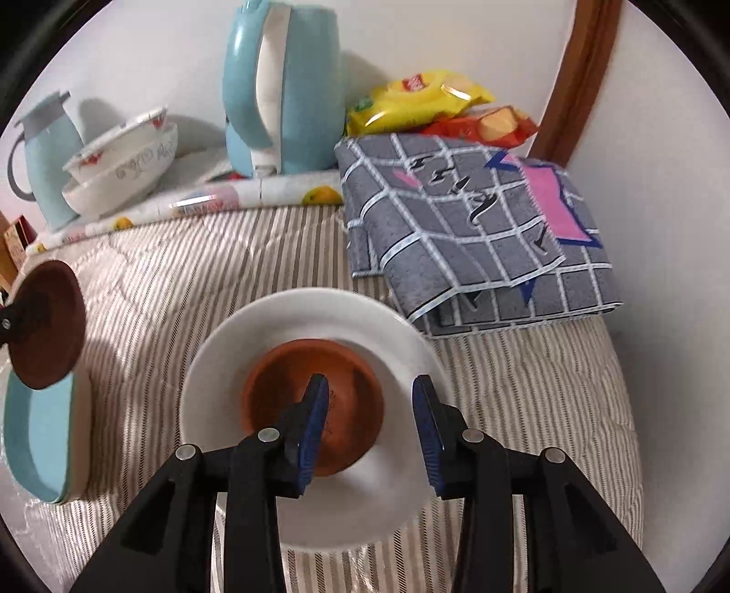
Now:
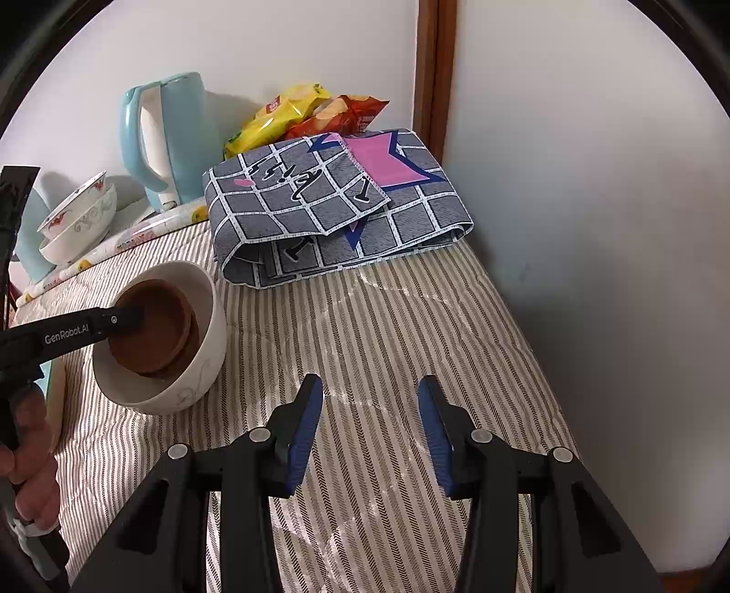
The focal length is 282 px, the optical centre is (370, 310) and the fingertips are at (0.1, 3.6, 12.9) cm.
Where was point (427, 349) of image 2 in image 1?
[583, 431]
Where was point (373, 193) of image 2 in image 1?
[549, 244]
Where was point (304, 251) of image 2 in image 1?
[482, 297]
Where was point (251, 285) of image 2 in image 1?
[422, 332]
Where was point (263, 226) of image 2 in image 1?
[466, 265]
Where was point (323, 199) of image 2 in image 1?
[501, 235]
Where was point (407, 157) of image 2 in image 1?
[573, 209]
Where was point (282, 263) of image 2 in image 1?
[461, 310]
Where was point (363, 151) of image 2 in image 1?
[538, 188]
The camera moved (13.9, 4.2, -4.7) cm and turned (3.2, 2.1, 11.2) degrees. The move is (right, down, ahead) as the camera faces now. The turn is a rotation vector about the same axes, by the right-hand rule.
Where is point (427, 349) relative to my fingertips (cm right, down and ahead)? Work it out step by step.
In image 1: (583, 431)
Lens distortion: too large to triangulate
Depth by eye ≈ 21.1 cm
Right of the camera = (x - centre x) × depth / focal length = (427 - 370) × 21.1 / 282 = 4.3 cm
Down from the camera = (y - centre y) × depth / focal length = (349 - 310) × 21.1 / 282 = 2.9 cm
From the fingertips = (right, down, depth) - fingertips = (4.3, 2.9, 21.1) - (0.1, 3.6, 12.9) = (4.2, -0.7, 8.2) cm
Between the fingers? no
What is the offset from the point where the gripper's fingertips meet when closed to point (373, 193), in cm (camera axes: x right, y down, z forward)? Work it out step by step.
In image 1: (549, 244)
Lens distortion: too large to triangulate
Depth by eye ≈ 26.8 cm
Right of the camera ≈ 0.3 cm
Down from the camera ≈ -11.9 cm
From the fingertips = (right, down, depth) - fingertips = (0.3, -11.9, 26.8) - (0.1, 3.6, 12.9) = (0.2, -15.5, 13.9) cm
Between the fingers? no
